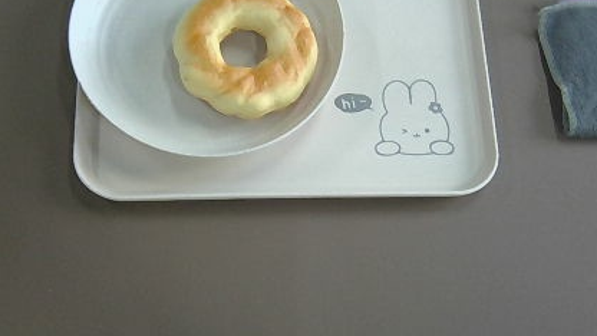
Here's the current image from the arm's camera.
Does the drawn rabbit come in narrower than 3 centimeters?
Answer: No.
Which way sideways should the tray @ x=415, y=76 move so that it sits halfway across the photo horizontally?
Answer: left
